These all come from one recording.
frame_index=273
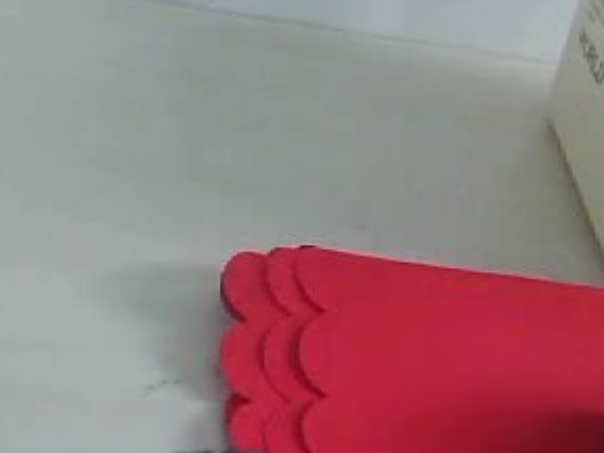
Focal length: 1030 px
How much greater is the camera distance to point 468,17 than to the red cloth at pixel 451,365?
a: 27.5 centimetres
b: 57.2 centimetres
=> a
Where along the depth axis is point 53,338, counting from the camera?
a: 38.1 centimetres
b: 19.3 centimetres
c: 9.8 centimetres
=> a
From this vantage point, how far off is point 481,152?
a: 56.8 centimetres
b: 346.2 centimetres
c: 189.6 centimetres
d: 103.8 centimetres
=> a
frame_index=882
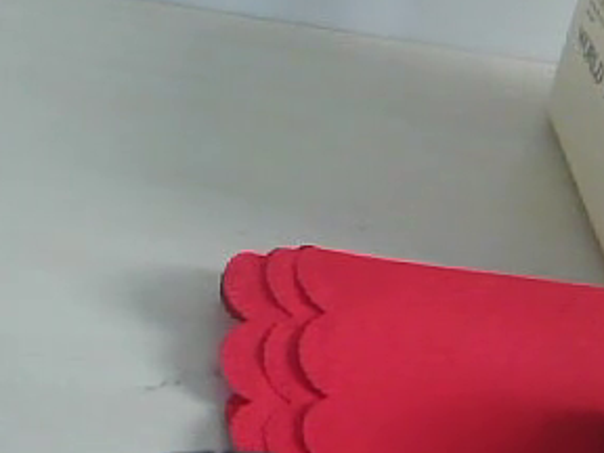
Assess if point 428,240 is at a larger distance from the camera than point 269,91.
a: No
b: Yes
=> a
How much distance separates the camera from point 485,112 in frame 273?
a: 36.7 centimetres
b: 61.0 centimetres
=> b
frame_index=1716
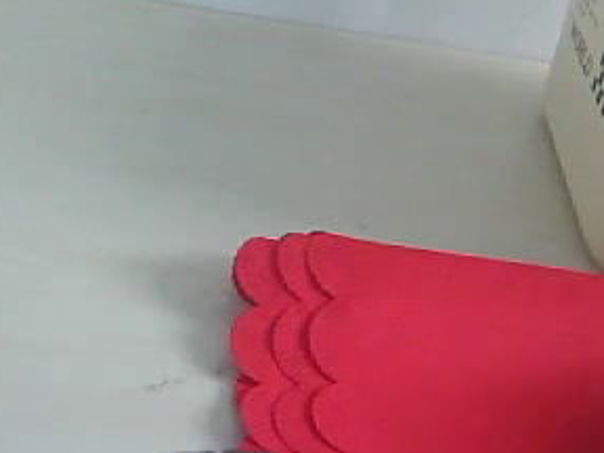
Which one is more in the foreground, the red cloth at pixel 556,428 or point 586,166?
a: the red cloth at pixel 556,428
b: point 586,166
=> a
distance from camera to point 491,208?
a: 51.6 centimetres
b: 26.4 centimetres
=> a
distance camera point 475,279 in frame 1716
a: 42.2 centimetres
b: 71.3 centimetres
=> a
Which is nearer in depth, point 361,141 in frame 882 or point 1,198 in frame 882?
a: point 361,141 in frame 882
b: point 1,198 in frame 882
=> b
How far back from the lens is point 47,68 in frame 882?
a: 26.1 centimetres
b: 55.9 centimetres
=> b
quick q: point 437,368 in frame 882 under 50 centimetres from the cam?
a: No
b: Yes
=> b
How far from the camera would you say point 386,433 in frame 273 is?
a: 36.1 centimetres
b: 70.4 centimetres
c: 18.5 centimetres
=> a
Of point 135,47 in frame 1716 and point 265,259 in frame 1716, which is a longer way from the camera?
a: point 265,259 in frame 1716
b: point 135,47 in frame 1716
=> b
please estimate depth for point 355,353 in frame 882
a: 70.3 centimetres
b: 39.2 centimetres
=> b
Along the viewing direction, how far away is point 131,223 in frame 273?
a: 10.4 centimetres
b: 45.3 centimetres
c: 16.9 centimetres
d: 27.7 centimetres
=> b
